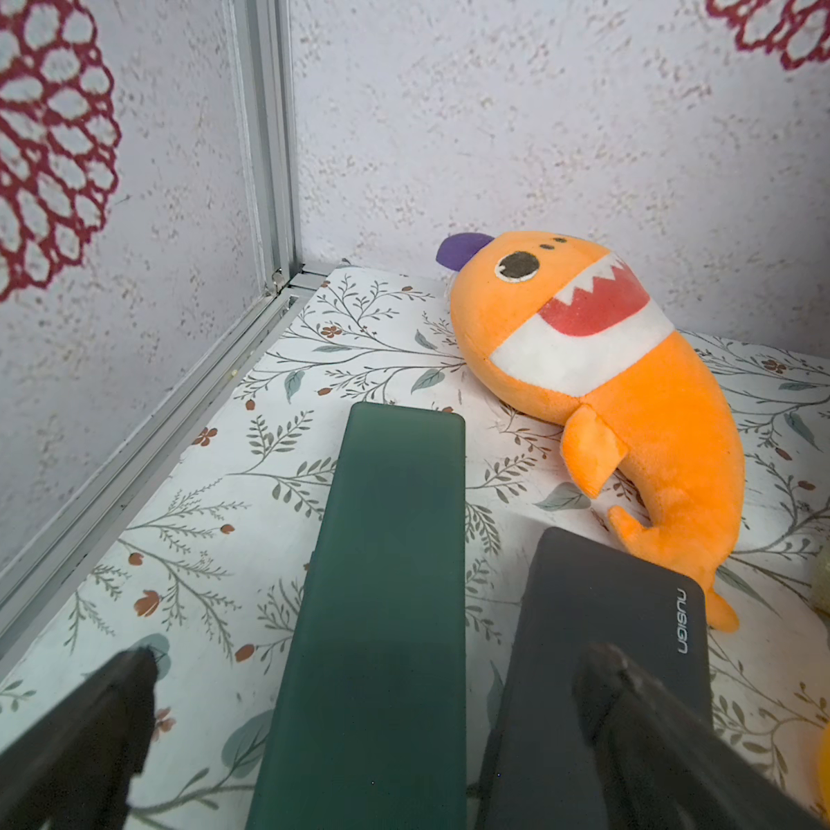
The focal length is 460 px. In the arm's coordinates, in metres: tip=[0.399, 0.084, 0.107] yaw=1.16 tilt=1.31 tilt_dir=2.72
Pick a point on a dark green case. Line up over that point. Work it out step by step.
Dark green case: pixel (378, 574)
Spot straight below the gripper: (372, 779)
Error right in the picture ≈ 0.003 m
Error up in the picture ≈ 0.067 m
Picture right, in the arm's axes = (cos(yaw), sin(yaw)) = (cos(1.16), sin(1.16)) = (0.399, 0.917)
Picture up, in the arm's axes = (-sin(yaw), cos(yaw)) = (-0.917, 0.399)
Move = error right × picture right + error up × picture up = 0.003 × (0.399, 0.917) + 0.067 × (-0.917, 0.399) = (-0.060, 0.029) m
New position = tip + move = (0.399, 0.084) + (-0.060, 0.029) = (0.339, 0.113) m
Distance to move = √((-0.060)² + 0.029²) = 0.067 m
Already lined up (within 0.02 m)? 0.067 ≥ 0.02, so no
